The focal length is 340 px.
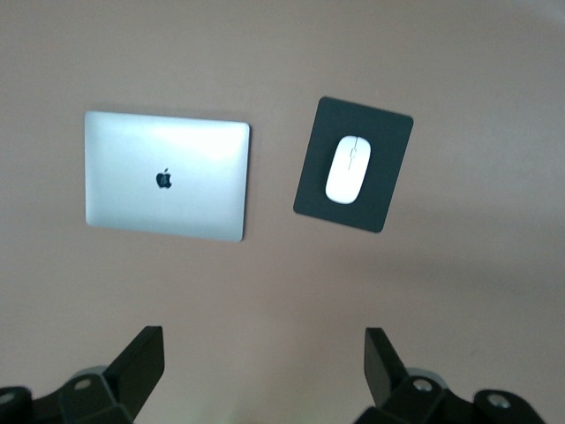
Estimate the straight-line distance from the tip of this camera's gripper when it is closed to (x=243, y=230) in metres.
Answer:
0.474

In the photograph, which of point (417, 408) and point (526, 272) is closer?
point (417, 408)

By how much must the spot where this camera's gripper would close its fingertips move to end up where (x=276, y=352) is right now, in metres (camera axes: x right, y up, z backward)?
(-0.006, -0.203, -0.502)

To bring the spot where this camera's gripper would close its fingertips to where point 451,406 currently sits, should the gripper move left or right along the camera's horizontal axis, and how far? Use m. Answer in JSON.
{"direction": "right", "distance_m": 0.060}

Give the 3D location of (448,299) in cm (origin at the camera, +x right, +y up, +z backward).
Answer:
(30.0, -15.4, -62.4)

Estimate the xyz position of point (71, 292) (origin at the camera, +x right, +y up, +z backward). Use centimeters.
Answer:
(-42.7, -15.4, -68.0)

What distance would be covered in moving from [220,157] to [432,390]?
0.553 m

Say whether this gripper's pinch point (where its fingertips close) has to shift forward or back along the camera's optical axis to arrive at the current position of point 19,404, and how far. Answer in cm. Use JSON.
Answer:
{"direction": "back", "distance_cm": 6.7}

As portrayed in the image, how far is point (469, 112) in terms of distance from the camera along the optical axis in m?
0.571

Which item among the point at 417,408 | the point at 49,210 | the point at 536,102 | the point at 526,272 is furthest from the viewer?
the point at 49,210

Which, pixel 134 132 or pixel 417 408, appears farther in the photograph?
pixel 134 132

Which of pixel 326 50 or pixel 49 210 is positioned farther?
pixel 49 210

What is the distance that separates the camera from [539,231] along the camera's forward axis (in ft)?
1.947

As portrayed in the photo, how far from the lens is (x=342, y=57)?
0.573 meters

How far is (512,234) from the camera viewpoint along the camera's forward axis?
23.52 inches

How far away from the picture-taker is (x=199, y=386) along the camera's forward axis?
69.1 centimetres

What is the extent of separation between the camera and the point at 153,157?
61.8 centimetres

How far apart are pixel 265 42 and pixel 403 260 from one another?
450mm

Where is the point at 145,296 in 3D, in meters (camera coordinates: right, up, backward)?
(-0.275, -0.158, -0.669)

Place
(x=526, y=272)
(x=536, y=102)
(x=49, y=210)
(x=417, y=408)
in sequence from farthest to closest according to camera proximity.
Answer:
(x=49, y=210), (x=526, y=272), (x=536, y=102), (x=417, y=408)

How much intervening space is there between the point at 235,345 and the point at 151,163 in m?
0.382

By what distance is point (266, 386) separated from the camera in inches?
26.75

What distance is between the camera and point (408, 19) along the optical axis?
0.556 metres

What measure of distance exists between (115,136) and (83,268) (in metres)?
0.268

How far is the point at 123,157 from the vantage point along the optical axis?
0.624 meters

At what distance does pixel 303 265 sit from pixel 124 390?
0.526 m

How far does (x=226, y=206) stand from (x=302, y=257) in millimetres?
168
